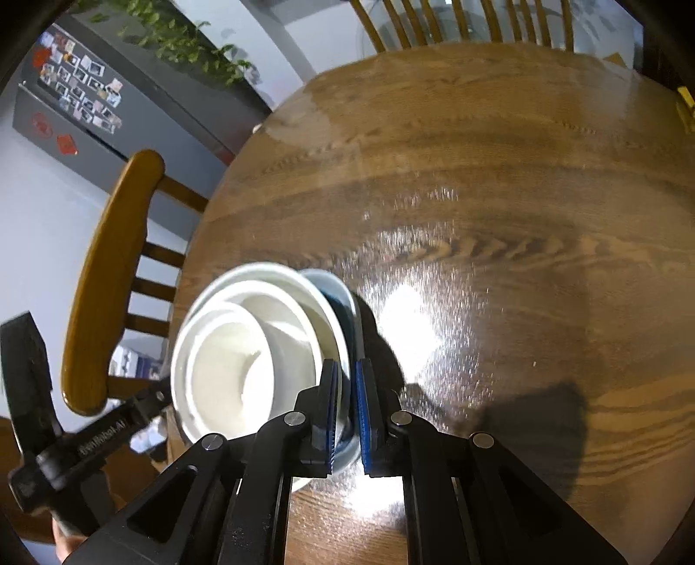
A string stretched from the surface at [270, 196] to the surface at [225, 255] would measure 87 millimeters.
Measured from the camera, the farther of the surface at [374, 131] and the surface at [307, 308] is the surface at [374, 131].
Of the surface at [270, 196] and the surface at [406, 274], the one farther from the camera is the surface at [270, 196].
The surface at [225, 255] appears at a camera distance of 288 millimeters.
Going straight from the surface at [374, 131] to the surface at [406, 274] covers 180 millimeters.
The surface at [265, 211] lies at roughly 281 millimeters from the camera.
The distance from the camera to the surface at [368, 296] comes out to 198 millimeters.
